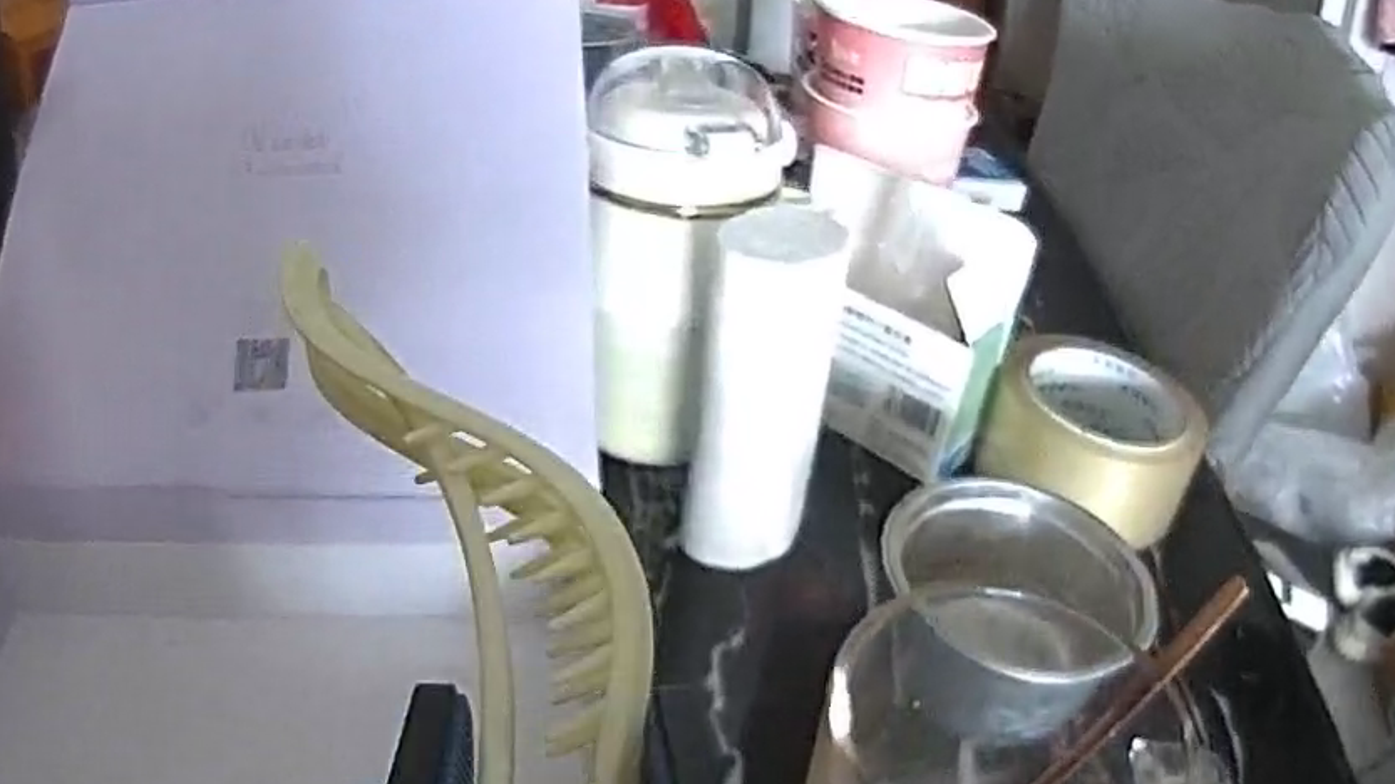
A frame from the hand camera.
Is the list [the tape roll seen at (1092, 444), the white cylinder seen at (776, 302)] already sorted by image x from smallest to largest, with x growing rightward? no
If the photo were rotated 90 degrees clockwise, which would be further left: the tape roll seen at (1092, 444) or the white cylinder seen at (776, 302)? the tape roll
